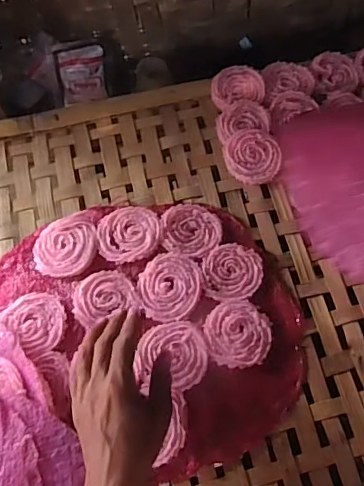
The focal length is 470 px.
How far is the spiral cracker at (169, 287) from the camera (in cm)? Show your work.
Opposite edges: (169, 252), (169, 322)
Physical size ~ 8.2 cm
Size in the image = 322 - 252 = 70 px
Depth = focal length * physical size / size in the image = 470 * 8.2 / 70 = 55.1 cm
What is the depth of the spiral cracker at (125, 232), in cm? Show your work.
Opposite edges: (97, 235), (160, 235)
Physical size ~ 7.8 cm
Size in the image = 160 - 97 = 63 px
Depth = focal length * physical size / size in the image = 470 * 7.8 / 63 = 58.2 cm
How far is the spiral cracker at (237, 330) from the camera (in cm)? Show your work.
Opposite edges: (237, 299), (237, 368)
Physical size ~ 7.8 cm
Size in the image = 368 - 299 = 69 px
Depth = focal length * physical size / size in the image = 470 * 7.8 / 69 = 53.1 cm
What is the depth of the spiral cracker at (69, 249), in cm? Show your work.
Opposite edges: (71, 214), (71, 279)
Physical size ~ 7.7 cm
Size in the image = 279 - 214 = 65 px
Depth = focal length * physical size / size in the image = 470 * 7.7 / 65 = 55.7 cm
